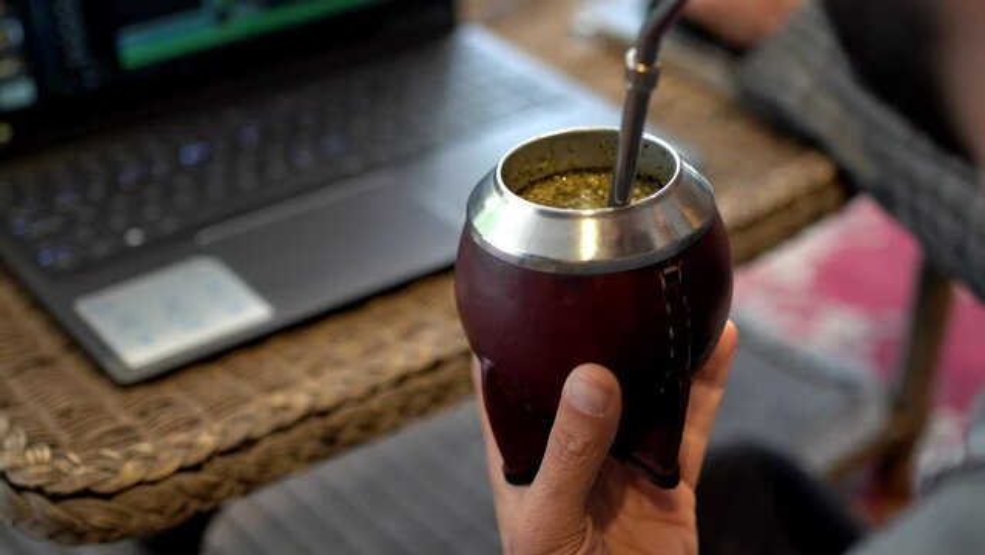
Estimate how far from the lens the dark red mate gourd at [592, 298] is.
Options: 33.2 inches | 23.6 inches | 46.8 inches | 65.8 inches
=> 23.6 inches
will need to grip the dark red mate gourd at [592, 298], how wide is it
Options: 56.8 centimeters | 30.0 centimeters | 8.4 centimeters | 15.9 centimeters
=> 8.4 centimeters
